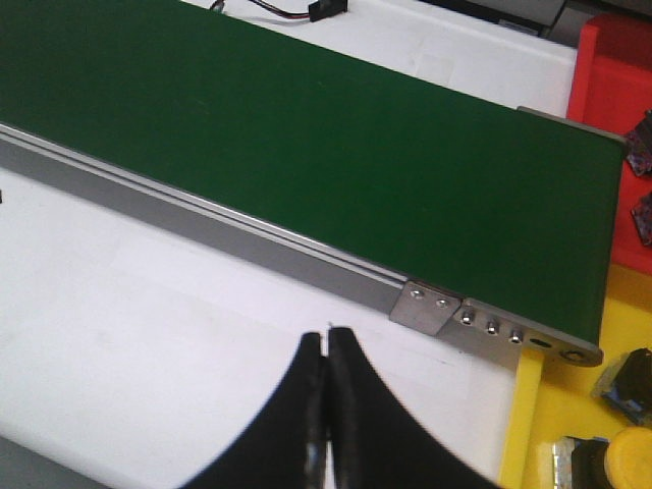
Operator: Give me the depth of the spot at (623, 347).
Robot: 35cm
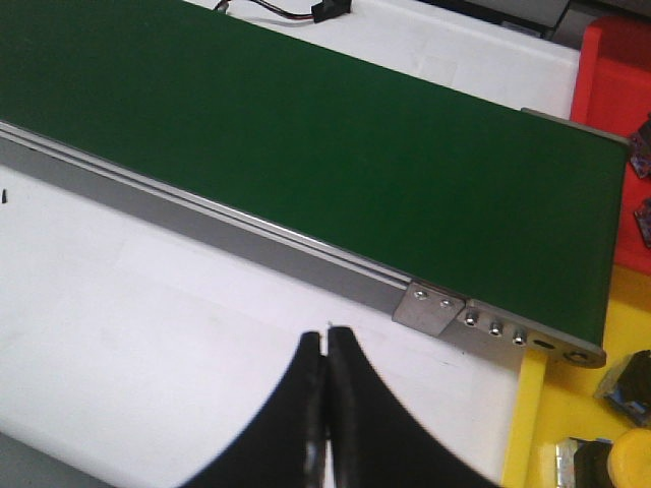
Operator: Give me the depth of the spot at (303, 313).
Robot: 35cm
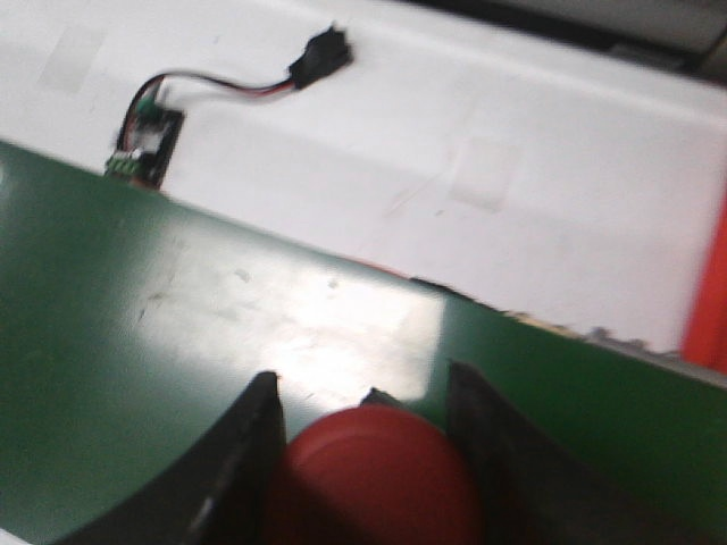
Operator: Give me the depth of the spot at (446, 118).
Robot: 33cm
